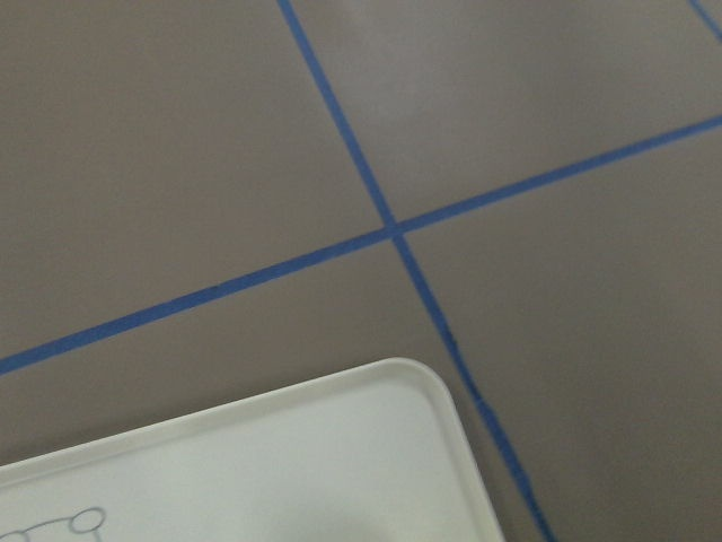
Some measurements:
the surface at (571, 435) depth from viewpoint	13.9 in
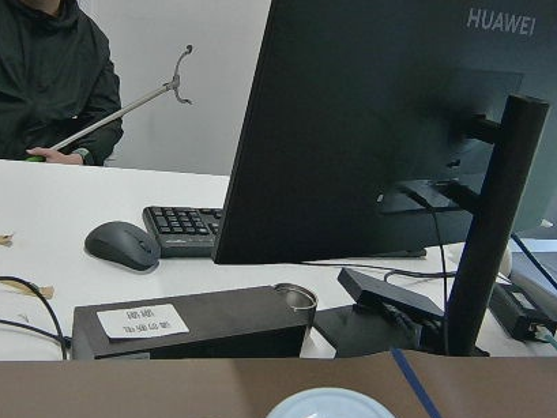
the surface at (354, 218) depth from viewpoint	26.2 in
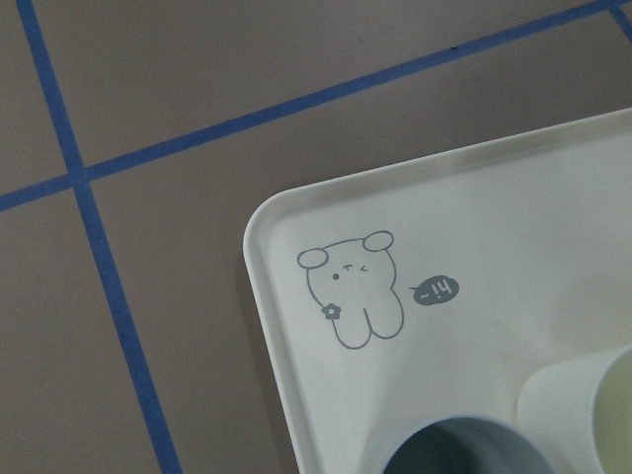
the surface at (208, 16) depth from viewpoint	12.7 in
